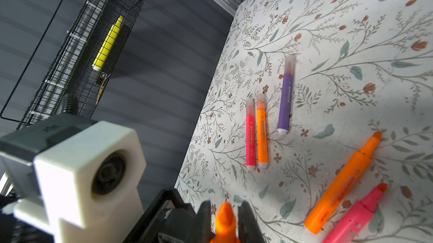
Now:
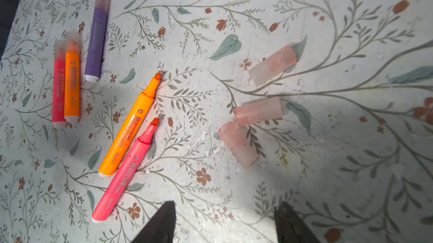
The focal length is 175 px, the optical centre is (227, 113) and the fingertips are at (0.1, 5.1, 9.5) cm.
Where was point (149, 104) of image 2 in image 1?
[366, 165]
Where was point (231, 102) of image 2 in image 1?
out of view
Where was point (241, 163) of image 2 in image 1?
out of view
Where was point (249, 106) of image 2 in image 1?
out of view
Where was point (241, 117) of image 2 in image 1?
out of view
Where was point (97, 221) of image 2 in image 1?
out of view
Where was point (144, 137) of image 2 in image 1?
[367, 204]
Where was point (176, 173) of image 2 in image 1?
out of view
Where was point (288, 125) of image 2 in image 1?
out of view
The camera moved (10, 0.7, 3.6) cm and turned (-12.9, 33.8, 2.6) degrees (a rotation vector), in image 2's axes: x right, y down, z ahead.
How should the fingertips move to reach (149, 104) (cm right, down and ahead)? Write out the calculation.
Match in image 1: (366, 165)
Lens distortion: small
With the camera's turn undone = (366, 165) rotated by (12.9, -33.8, -2.6) degrees = (240, 114)
Shift in x = 240 - 149 = 91 px
Pixels from centre = 240 - 227 = 13 px
Depth = (focal length * move right - pixels from centre * move ahead) / shift = (175 * 10 - 13 * 3.6) / 91 = (1750 - 46.8) / 91 = 1703.2 / 91 = 18.7 cm
Right of the camera = (x - centre x) * depth / focal length = (149 - 227) * 18.7 / 175 = -8.3 cm
Down from the camera = (y - centre y) * depth / focal length = (104 - 113) * 18.7 / 175 = -1.0 cm
From the fingertips = (right, down, depth) - fingertips = (-8.3, -1.0, 18.7) - (0.1, 5.1, 9.5) = (-8.4, -6.1, 9.2) cm
Would the fingertips close on that exact spot? no
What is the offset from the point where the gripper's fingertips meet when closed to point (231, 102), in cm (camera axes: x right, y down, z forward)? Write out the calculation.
Match in image 1: out of view, so can't triangulate
Depth by eye ~ 15.6 cm
Right of the camera = (x - centre x) * depth / focal length = (231 - 227) * 15.6 / 175 = 0.4 cm
Down from the camera = (y - centre y) * depth / focal length = (102 - 113) * 15.6 / 175 = -1.0 cm
From the fingertips = (right, down, depth) - fingertips = (0.4, -1.0, 15.6) - (0.1, 5.1, 9.5) = (0.3, -6.1, 6.1) cm
Would the fingertips close on that exact spot? no
